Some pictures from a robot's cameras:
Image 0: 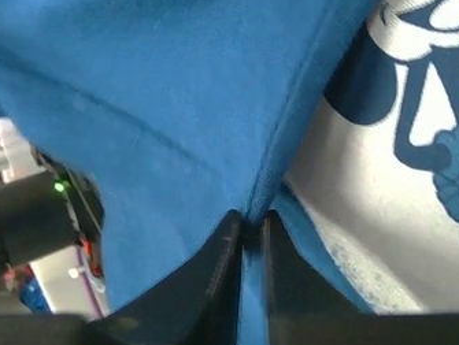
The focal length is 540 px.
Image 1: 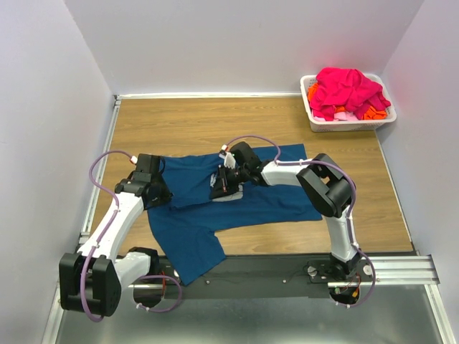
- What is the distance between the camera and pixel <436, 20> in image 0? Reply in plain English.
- 10.1 cm, roughly.
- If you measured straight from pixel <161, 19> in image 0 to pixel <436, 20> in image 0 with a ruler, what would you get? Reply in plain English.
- Looks like 8.5 cm.
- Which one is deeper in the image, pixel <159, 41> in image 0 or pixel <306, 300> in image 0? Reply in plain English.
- Pixel <159, 41> in image 0 is the farther one.
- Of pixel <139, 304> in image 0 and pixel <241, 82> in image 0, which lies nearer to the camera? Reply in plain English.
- I'd say pixel <139, 304> in image 0.
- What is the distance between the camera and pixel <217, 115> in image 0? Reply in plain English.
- 15.8 cm.
